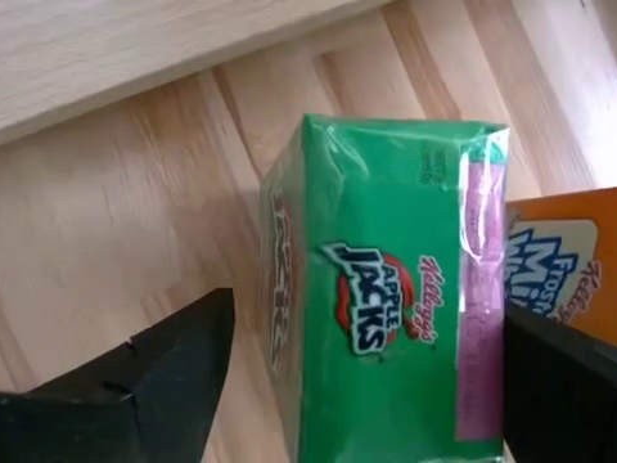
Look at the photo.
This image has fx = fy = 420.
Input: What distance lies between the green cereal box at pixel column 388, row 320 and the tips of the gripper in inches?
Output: 1.2 inches.
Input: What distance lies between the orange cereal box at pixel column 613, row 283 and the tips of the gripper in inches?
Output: 2.5 inches.
